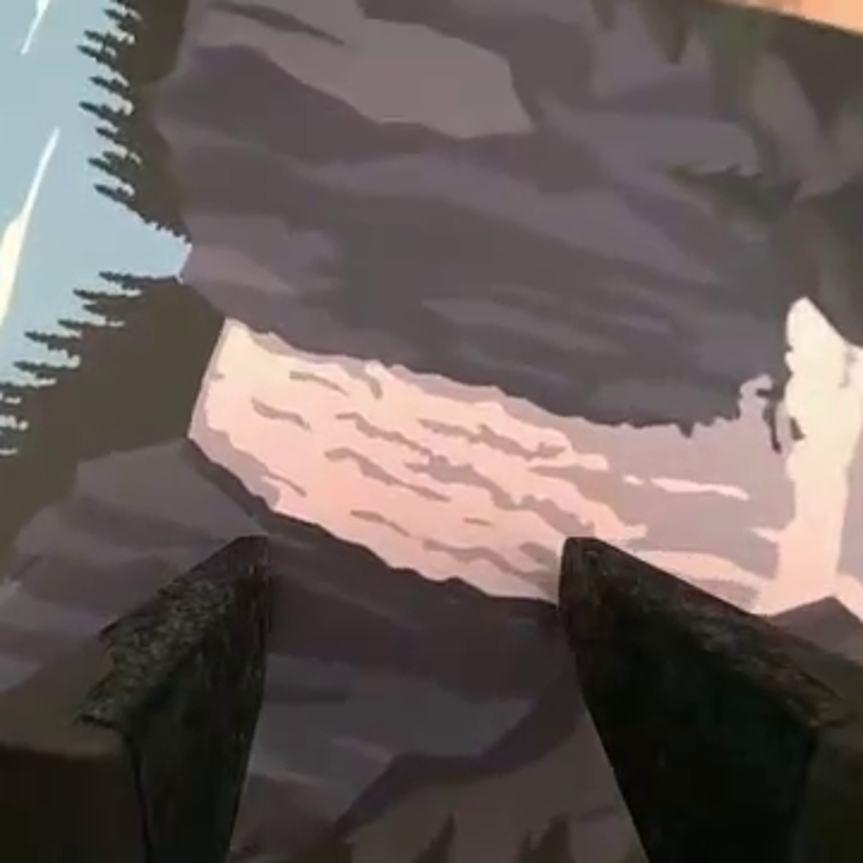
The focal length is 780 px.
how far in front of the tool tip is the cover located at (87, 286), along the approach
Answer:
2 cm.
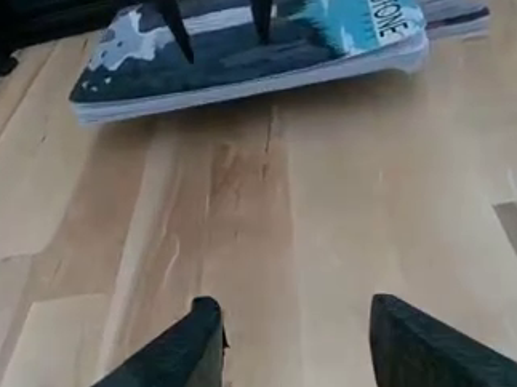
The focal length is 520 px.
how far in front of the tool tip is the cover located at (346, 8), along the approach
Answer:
25 cm.
